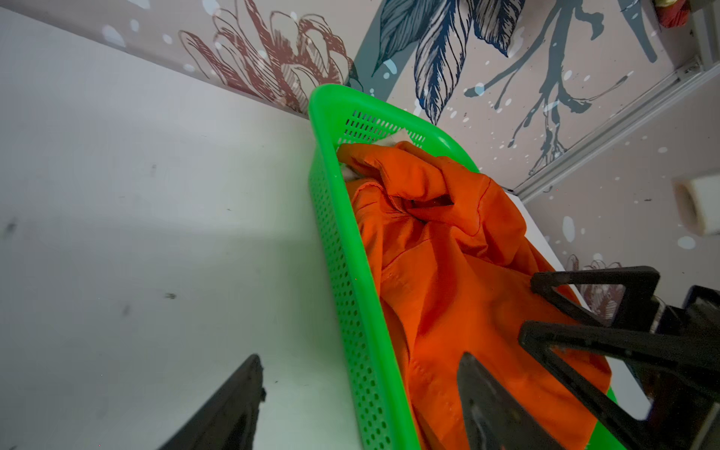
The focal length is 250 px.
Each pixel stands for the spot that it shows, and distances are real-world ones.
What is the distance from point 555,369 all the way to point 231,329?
0.706 feet

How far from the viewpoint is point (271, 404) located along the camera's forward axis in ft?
0.589

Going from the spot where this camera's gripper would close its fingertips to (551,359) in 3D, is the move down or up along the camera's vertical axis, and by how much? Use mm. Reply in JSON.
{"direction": "down", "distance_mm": 25}

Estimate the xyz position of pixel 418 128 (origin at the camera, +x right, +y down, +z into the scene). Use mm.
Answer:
(84, -118, 353)

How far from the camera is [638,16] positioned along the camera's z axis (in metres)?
0.434

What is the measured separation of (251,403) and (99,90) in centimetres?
31.1

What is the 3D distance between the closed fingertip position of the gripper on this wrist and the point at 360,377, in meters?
0.118

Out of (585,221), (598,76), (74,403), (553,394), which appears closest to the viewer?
(74,403)

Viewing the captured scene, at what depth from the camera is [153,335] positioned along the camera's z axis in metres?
0.167

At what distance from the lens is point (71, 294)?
15.7 centimetres

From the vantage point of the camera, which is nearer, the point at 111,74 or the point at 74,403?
the point at 74,403

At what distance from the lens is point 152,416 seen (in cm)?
14.8

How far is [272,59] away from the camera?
0.358 meters

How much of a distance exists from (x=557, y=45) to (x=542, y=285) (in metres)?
0.452

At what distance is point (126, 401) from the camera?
146mm

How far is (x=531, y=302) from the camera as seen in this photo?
0.701ft

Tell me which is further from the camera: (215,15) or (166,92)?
(215,15)

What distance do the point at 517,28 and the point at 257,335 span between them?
0.550 meters

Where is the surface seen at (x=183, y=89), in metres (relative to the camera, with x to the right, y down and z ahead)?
(-0.202, -0.141, 0.292)

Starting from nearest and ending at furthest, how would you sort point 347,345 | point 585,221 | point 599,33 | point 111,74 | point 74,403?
point 74,403 → point 347,345 → point 111,74 → point 599,33 → point 585,221

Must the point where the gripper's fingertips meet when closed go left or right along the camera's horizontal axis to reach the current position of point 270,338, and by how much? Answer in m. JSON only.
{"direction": "left", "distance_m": 0.070}

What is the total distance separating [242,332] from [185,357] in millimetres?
37

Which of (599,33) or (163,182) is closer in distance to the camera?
(163,182)

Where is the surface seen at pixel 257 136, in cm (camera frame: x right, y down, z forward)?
(-12.5, -9.7, 31.5)

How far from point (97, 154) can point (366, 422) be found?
29.1cm

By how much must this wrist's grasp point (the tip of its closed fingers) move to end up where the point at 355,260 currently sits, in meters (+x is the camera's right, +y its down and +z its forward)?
(-0.001, -0.026, 0.071)

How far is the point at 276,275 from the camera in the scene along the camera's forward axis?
0.763 feet
